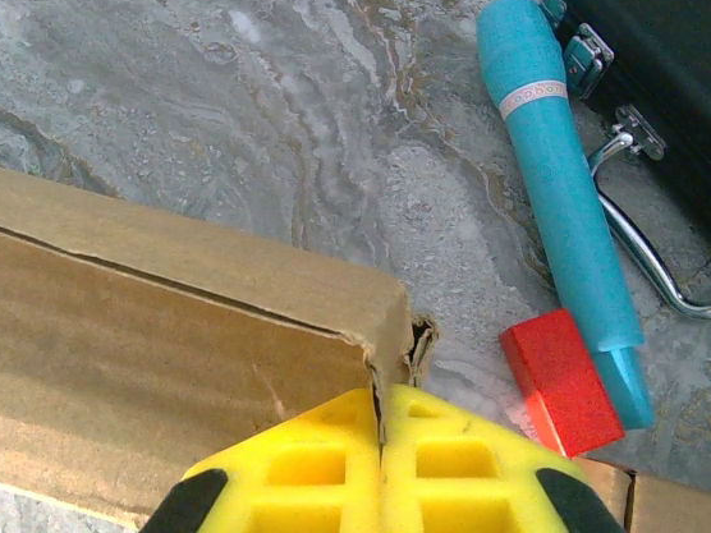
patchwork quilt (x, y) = can't see any patchwork quilt
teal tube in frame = yes
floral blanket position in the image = no floral blanket in view
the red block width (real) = 3.6 centimeters
